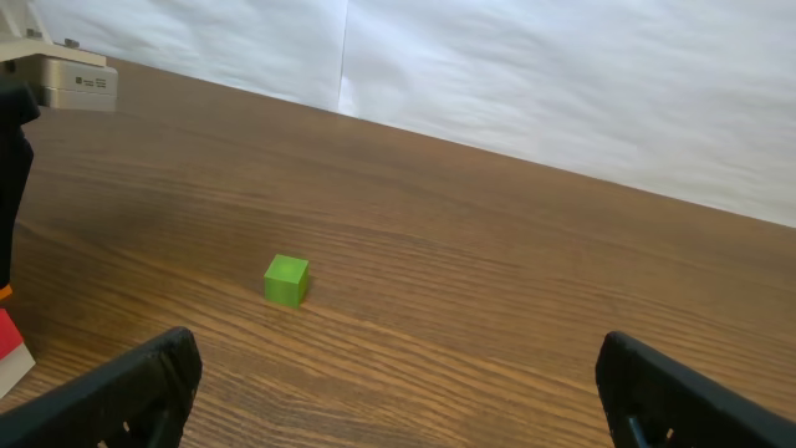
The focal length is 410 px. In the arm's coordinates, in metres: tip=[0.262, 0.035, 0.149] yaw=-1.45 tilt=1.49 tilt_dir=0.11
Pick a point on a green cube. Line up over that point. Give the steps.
Green cube: pixel (286, 279)
Going straight down, the gripper lands: below the image
Gap right in the image: about -0.064 m
Gap up in the image: about 0.167 m
Image right, in the arm's axes = (cos(yaw), sin(yaw)) = (cos(-1.45), sin(-1.45)) = (0.121, -0.993)
Image up, in the arm's axes = (-sin(yaw), cos(yaw)) = (0.993, 0.121)
Move = gap right * image right + gap up * image up = -0.064 * (0.121, -0.993) + 0.167 * (0.993, 0.121) = (0.158, 0.084) m
Goal = tip + move = (0.262, 0.035) + (0.158, 0.084) = (0.420, 0.119) m
Distance to move = sqrt(0.158^2 + 0.084^2) = 0.179 m
Lined up already (within 0.02 m)? 0.179 >= 0.02, so no
